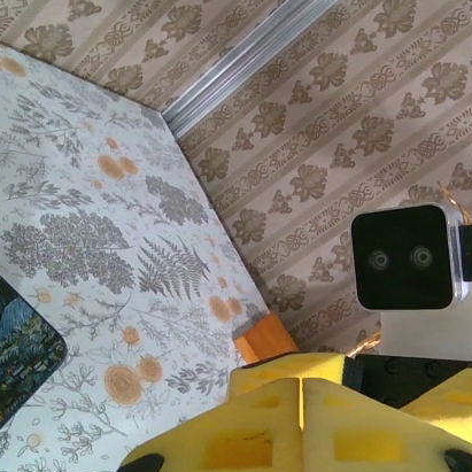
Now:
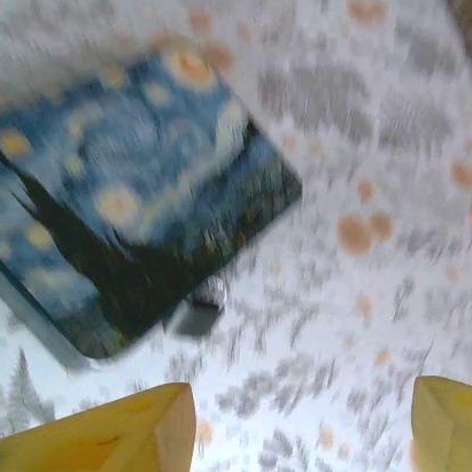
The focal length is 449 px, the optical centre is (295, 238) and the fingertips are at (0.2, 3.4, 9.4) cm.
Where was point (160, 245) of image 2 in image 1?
out of view
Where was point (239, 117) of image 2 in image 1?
out of view
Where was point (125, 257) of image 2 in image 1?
out of view
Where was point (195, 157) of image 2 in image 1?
out of view
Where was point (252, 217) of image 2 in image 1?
[8, 390]
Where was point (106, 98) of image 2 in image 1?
out of view
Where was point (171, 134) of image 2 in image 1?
out of view
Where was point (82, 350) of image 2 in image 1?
out of view
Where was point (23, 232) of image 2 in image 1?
out of view
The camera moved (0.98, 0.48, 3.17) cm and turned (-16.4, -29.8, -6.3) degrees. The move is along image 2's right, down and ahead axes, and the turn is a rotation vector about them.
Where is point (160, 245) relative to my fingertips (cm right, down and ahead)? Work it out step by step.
Match in image 1: out of view, so can't triangulate
Estimated depth: about 23.5 cm
Right of the camera = (x - centre x) * depth / focal length = (160 - 295) * 23.5 / 449 = -7.1 cm
Down from the camera = (y - centre y) * depth / focal length = (245 - 238) * 23.5 / 449 = 0.4 cm
From the fingertips = (right, down, depth) - fingertips = (-7.1, 0.4, 23.5) - (0.2, 3.4, 9.4) = (-7.3, -3.0, 14.1) cm
Would closing now pinch that exact spot? no
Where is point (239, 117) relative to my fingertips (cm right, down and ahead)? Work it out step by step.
Match in image 1: out of view, so can't triangulate
Estimated depth: about 29.3 cm
Right of the camera = (x - centre x) * depth / focal length = (239 - 295) * 29.3 / 449 = -3.7 cm
Down from the camera = (y - centre y) * depth / focal length = (117 - 238) * 29.3 / 449 = -7.9 cm
From the fingertips = (right, down, depth) - fingertips = (-3.7, -7.9, 29.3) - (0.2, 3.4, 9.4) = (-3.9, -11.3, 19.9) cm
Would closing now pinch that exact spot? no
